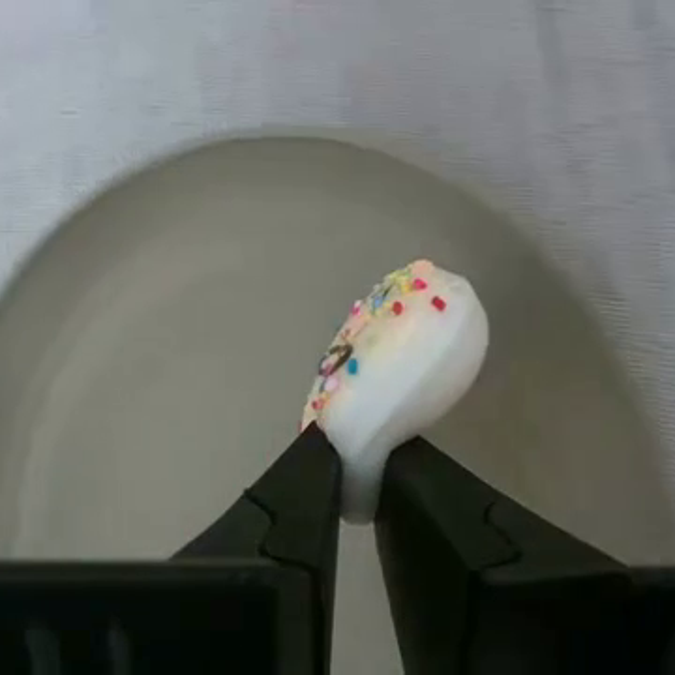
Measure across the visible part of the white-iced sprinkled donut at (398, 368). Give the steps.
Real size: about 3.4 cm
Edges: (336, 446), (461, 277)
Apparent size = sqrt((461 - 336)^2 + (446 - 277)^2) = 210 px
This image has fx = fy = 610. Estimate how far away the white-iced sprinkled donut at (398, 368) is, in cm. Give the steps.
Distance = focal length * real size / apparent size = 610 * 3.4 / 210 = 9.9 cm
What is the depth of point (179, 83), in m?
0.21
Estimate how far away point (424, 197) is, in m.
0.14
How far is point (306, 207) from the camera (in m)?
0.16
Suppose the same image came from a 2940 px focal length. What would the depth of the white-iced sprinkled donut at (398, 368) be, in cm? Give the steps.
Distance = focal length * real size / apparent size = 2940 * 3.4 / 210 = 47.6 cm
